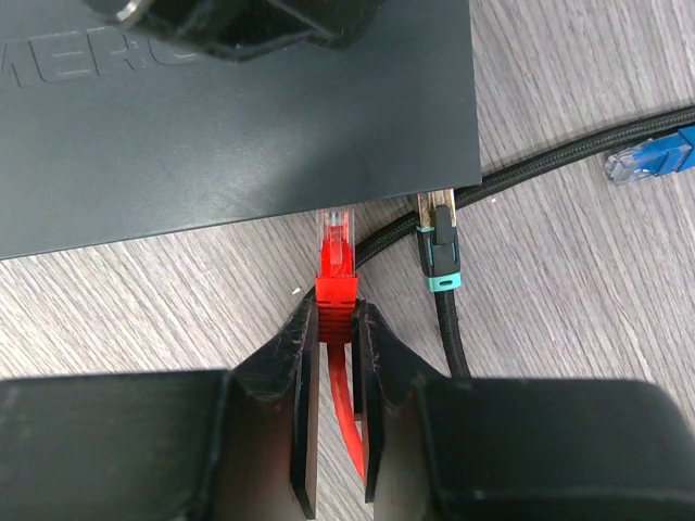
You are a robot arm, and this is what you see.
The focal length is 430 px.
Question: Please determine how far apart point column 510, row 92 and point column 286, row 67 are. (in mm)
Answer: It comes to 77 millimeters.

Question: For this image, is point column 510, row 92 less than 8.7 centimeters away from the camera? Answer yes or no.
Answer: No.

